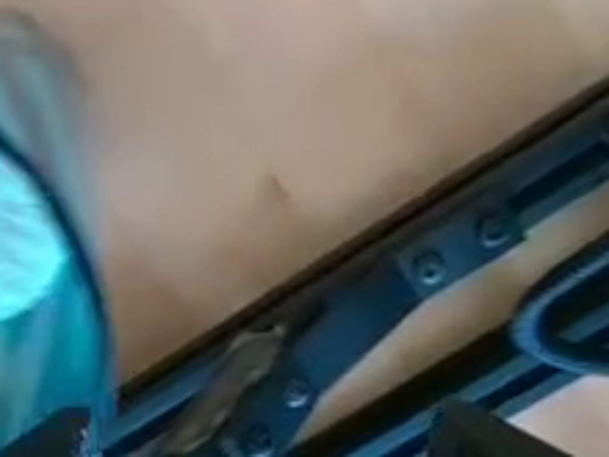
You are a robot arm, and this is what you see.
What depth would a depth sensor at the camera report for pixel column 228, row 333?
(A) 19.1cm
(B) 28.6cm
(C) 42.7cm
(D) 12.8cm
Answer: (B)
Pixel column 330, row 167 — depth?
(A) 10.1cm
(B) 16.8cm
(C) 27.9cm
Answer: (C)
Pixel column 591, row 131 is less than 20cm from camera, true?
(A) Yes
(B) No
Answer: (B)
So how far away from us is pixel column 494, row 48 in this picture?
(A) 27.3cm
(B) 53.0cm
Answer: (A)
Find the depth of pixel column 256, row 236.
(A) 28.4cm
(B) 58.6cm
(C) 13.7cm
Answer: (A)
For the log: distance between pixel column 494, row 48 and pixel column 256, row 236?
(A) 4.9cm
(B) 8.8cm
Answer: (B)
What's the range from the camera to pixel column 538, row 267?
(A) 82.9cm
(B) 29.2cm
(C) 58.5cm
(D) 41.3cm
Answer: (B)
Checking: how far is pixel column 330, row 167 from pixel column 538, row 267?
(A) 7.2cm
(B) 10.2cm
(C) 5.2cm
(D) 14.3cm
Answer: (A)
